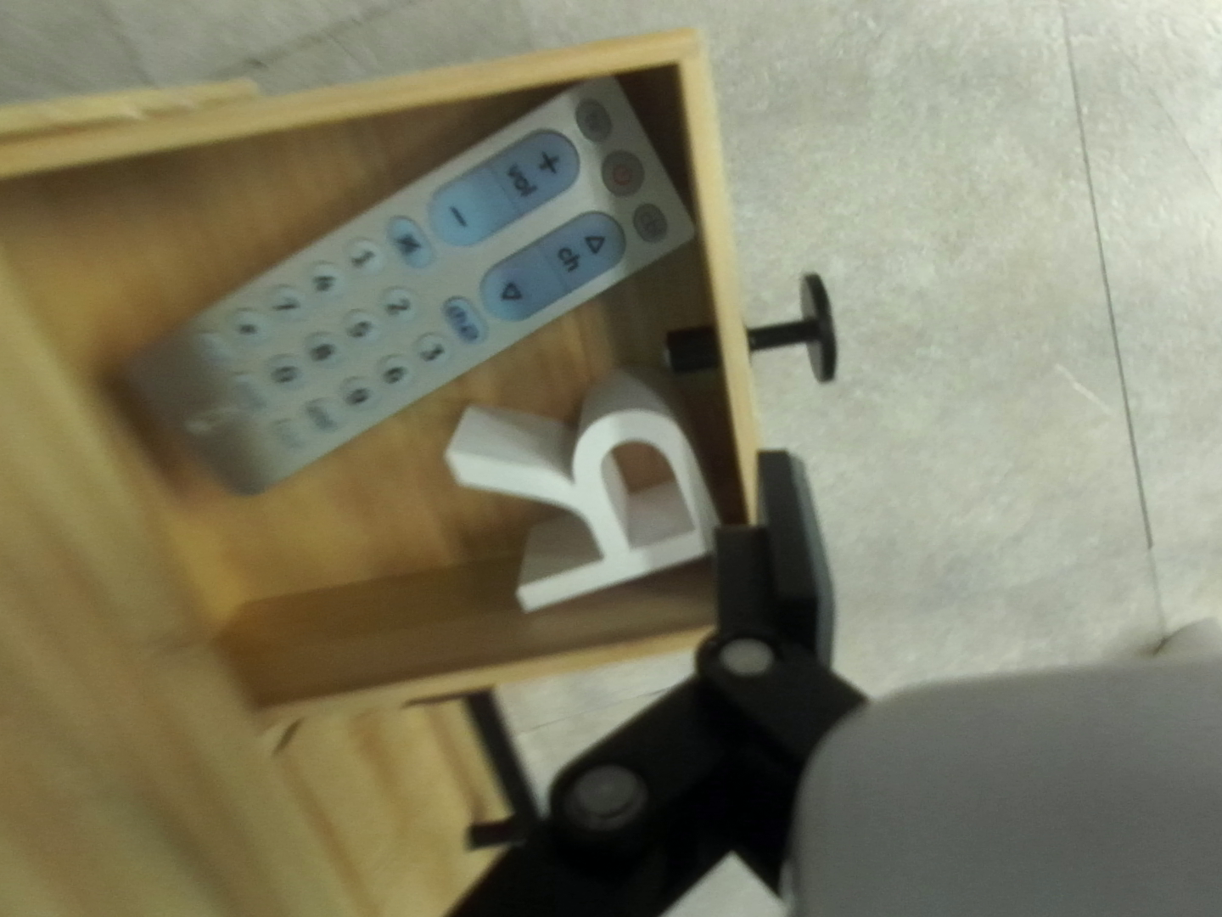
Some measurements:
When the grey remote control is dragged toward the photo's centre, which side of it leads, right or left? right
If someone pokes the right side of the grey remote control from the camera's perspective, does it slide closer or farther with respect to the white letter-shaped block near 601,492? farther
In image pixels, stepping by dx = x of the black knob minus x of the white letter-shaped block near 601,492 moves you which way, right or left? right
